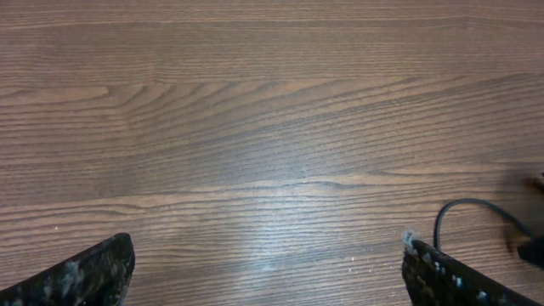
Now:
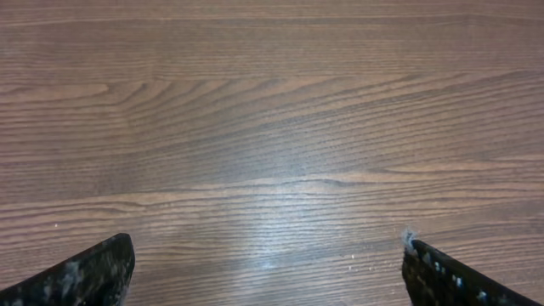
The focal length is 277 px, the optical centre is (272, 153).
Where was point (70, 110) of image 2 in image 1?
[70, 112]
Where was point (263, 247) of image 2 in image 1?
[263, 250]
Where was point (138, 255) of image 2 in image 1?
[138, 257]
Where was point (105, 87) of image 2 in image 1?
[106, 90]
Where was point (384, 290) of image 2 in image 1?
[384, 292]
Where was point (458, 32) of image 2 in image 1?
[457, 35]
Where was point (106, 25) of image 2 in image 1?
[107, 28]
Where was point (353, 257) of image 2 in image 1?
[353, 259]
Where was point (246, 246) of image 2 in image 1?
[246, 249]
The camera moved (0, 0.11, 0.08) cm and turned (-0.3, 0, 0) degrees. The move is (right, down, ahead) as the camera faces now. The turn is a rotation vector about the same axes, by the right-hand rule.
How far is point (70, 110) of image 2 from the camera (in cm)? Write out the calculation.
In image 1: (70, 112)
Lens distortion: small
Corrected for the turn = (70, 112) rotated by (0.3, 0, 0) degrees = (70, 111)
Shift in y = 111 - 110 = 1 px, too small to triangulate
Depth by eye ~ 28.1 cm
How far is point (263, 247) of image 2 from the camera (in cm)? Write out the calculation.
In image 1: (263, 250)
Lens distortion: small
Corrected for the turn = (263, 250) rotated by (0.3, 0, 0) degrees = (263, 248)
Shift in y = 248 - 247 = 1 px, too small to triangulate
Depth by eye ~ 25.9 cm
